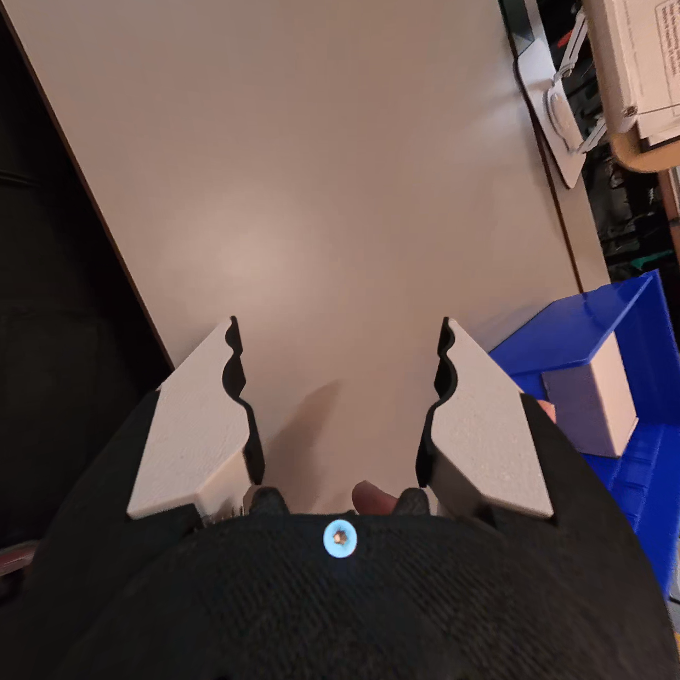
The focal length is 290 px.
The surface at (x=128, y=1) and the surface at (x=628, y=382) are 611 mm apart.
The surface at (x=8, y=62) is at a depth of 154 mm.
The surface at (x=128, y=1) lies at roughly 155 mm from the camera.
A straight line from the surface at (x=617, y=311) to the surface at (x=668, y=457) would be 223 mm long.
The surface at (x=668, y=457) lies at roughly 330 mm from the camera.
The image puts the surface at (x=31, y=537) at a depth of 177 mm.
